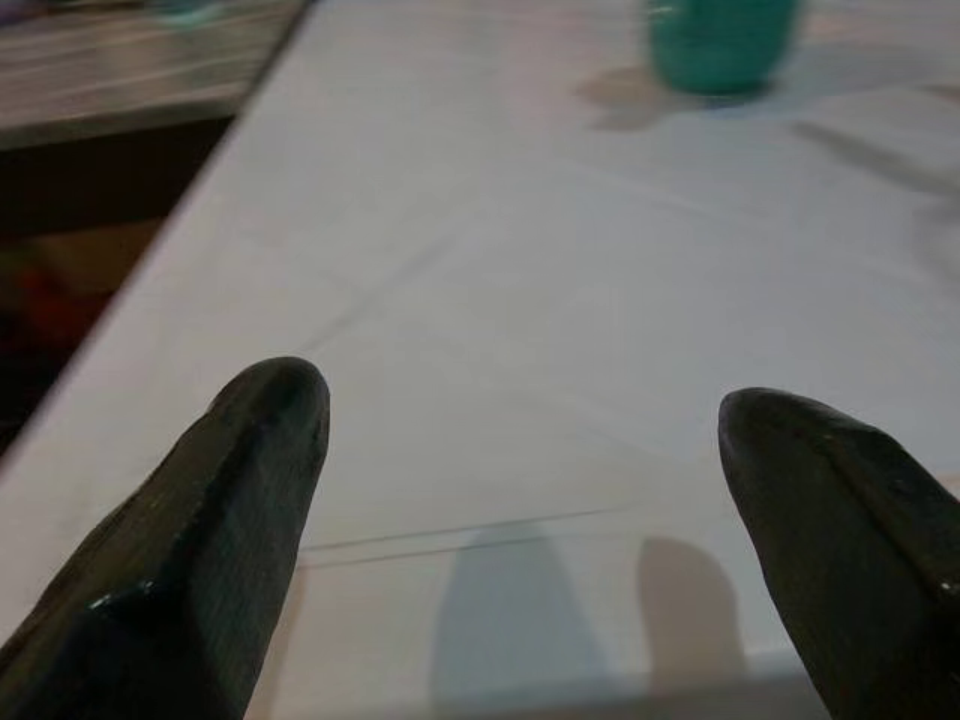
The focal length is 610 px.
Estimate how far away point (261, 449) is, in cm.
7.3
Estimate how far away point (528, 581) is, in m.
0.12
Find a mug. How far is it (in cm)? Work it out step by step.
Location: (720, 42)
Opposite edges: (648, 49), (786, 49)
Size in the image = 786 − 648 = 138 px
Real size ≈ 6.5 cm
Distance from the camera = focal length × real size / size in the image = 610 × 6.5 / 138 = 28.7 cm
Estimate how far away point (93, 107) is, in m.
0.43
